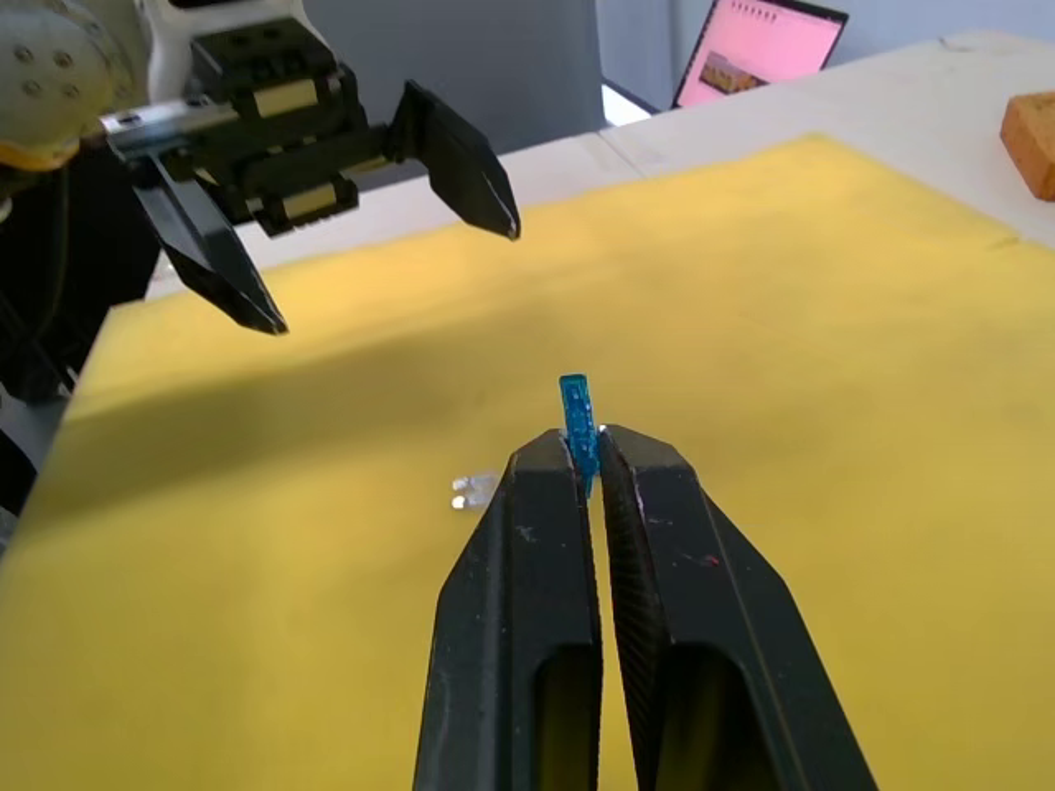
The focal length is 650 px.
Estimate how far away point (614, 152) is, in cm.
57.2
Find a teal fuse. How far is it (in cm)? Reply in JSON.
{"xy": [576, 422], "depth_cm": 10.3}
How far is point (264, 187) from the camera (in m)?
0.221
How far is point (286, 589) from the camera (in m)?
0.242
